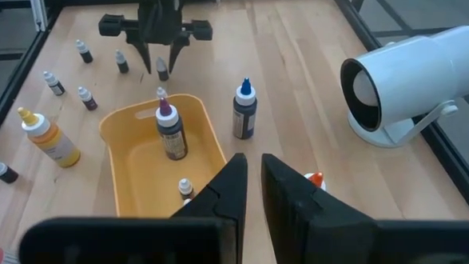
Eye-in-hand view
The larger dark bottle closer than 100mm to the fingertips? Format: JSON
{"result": false}
